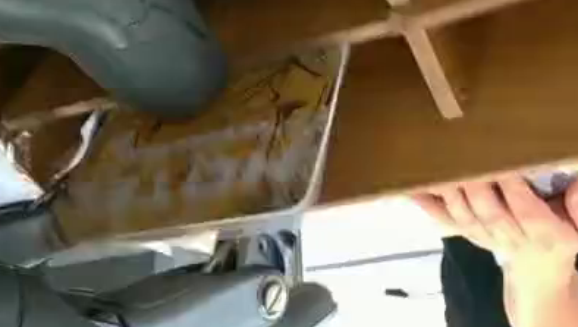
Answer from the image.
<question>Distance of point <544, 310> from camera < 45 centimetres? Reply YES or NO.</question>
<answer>NO</answer>
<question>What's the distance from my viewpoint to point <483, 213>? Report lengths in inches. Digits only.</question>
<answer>19.7</answer>
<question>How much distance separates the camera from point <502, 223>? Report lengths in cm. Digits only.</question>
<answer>50.8</answer>
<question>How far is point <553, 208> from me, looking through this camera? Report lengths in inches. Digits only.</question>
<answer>20.0</answer>
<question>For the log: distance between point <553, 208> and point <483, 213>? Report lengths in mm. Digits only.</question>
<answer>55</answer>
